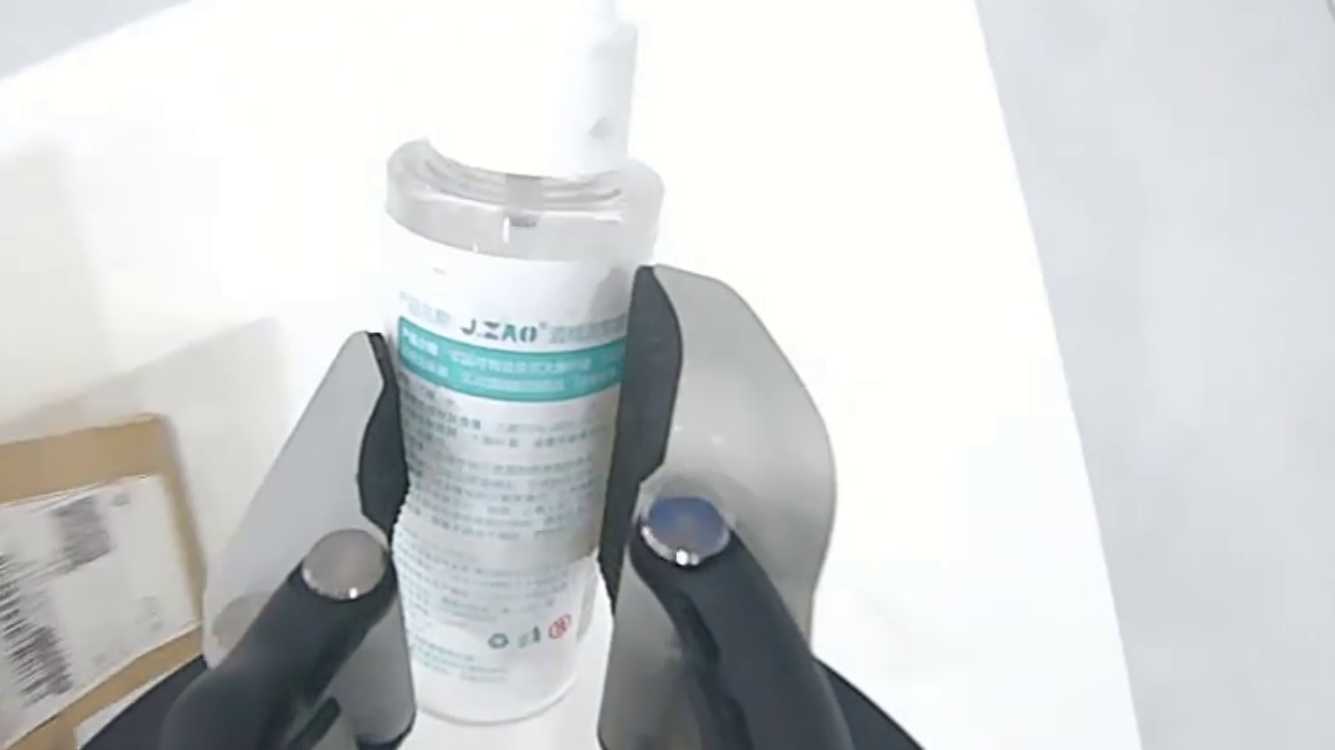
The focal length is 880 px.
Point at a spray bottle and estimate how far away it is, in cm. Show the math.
Location: (522, 211)
Opposite edges: (393, 251), (652, 251)
Size in pixels = 652 - 393 = 259 px
Real size ≈ 3.3 cm
Distance = focal length × real size / size in pixels = 880 × 3.3 / 259 = 11.2 cm
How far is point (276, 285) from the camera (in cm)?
40.2
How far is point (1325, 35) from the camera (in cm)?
79.6
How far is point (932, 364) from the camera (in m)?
0.332
